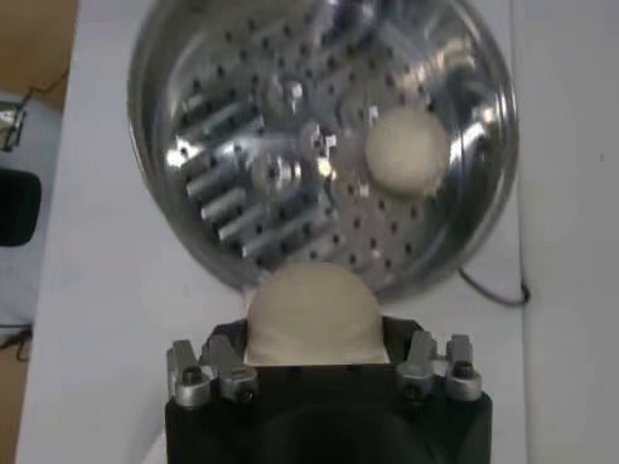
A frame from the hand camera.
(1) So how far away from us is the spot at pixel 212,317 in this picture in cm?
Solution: 48.5 cm
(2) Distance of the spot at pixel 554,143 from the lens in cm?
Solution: 60.4 cm
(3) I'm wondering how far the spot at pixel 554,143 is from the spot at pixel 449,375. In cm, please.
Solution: 56.8 cm
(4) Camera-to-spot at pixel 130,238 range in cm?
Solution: 48.5 cm
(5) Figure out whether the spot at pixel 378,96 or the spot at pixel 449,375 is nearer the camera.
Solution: the spot at pixel 449,375
